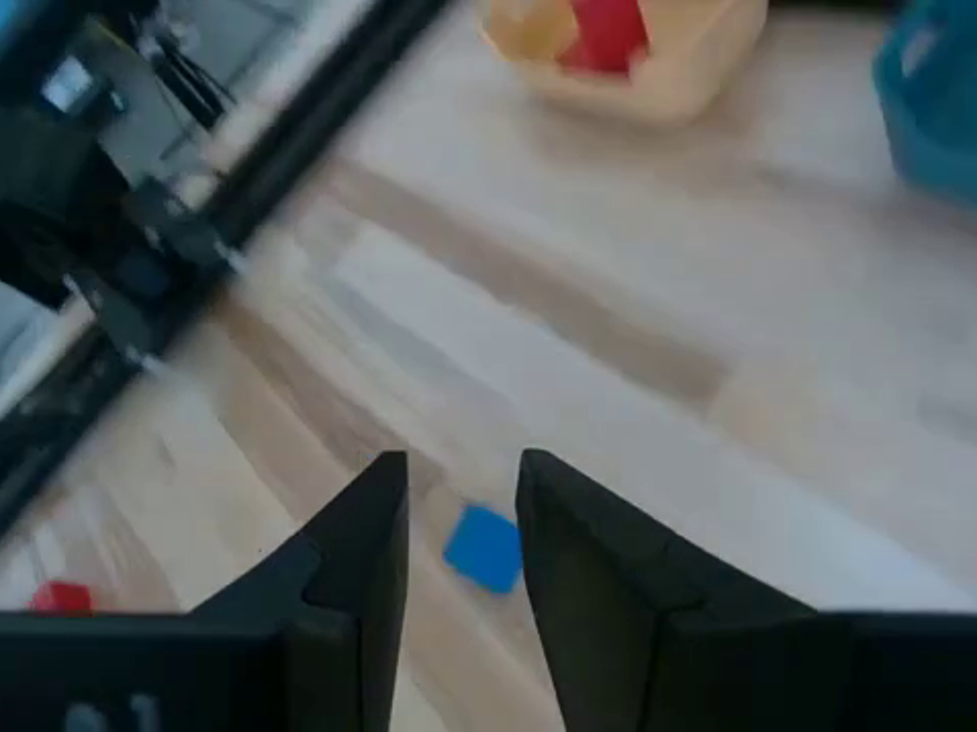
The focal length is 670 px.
The red block at (68, 591) is the target. How far do I shift sideways and vertically to align? -> Left: 0.238 meters, down: 0.243 meters
Distance, please: fingertips to the blue block at (481, 555). -> 0.214 meters
Suppose you drive the end effector forward by 0.59 meters. Would you still come up short of the red block at (68, 591)? Write 1 for yes and 0 for no. -> 0
